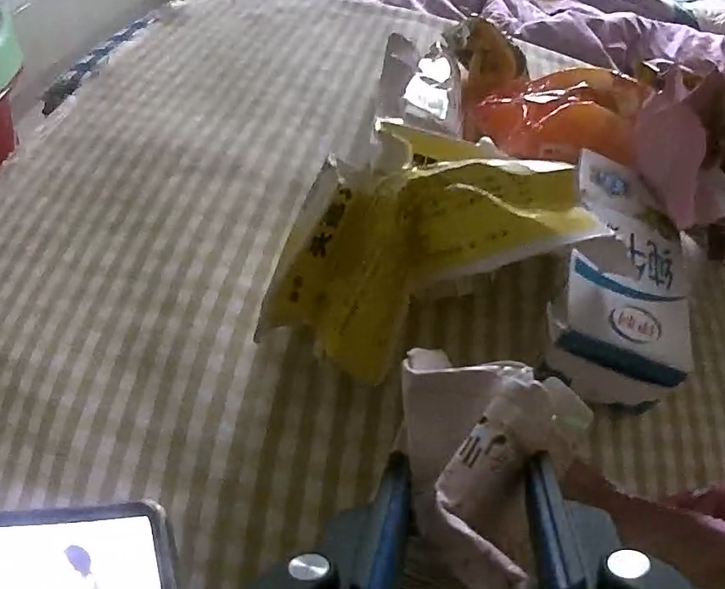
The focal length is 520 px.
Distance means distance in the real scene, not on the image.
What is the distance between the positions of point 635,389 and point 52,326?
215 mm

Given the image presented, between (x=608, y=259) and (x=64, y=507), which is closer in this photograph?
(x=64, y=507)

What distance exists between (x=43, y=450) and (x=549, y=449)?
0.510 feet

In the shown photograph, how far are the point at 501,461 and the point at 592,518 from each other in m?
0.024

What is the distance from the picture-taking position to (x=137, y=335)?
0.176 m

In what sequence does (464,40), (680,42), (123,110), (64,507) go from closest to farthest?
(64,507) < (123,110) < (464,40) < (680,42)

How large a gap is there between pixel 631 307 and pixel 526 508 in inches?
3.81

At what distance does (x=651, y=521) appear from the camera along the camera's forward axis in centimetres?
12.2

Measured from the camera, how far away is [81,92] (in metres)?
0.257

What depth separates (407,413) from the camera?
0.362 ft

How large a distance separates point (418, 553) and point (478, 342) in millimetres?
99

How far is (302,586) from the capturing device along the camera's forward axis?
0.072 m

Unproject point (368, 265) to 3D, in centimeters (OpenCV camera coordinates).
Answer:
(0.2, -0.8, 14.9)

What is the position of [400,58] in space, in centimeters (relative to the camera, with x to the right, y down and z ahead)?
(1.5, -12.5, 25.8)

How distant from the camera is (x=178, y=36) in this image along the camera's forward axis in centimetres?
30.2

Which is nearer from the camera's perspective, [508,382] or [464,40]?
[508,382]

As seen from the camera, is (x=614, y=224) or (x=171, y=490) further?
(x=614, y=224)

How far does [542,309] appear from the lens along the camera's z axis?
0.204 m

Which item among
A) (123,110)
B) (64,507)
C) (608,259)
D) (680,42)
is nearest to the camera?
(64,507)

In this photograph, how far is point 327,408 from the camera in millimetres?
168

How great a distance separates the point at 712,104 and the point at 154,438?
24.4 cm

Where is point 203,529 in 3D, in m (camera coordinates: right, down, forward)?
(-0.050, 0.067, 0.140)

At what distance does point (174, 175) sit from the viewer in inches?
8.82
